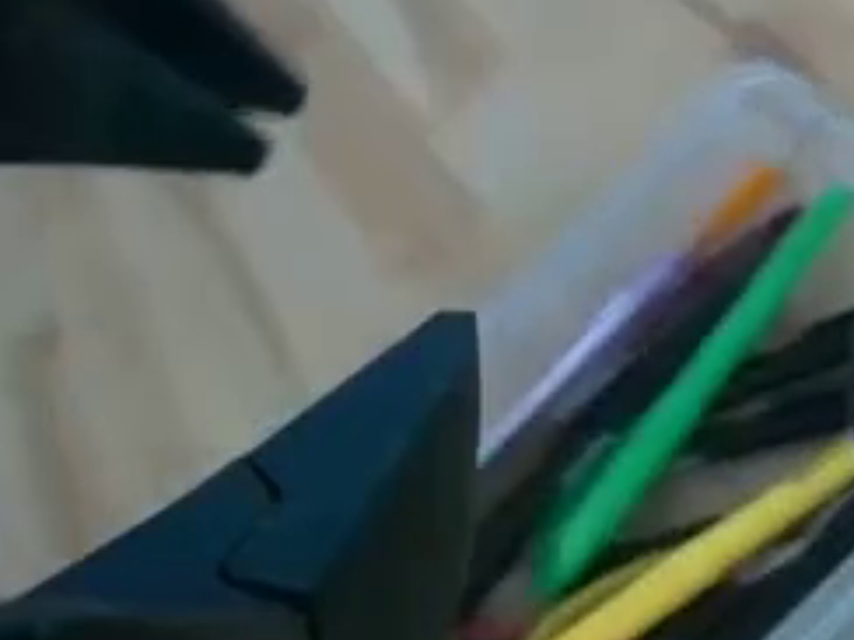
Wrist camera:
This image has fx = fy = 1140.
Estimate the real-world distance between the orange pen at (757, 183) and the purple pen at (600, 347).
about 6.8 cm
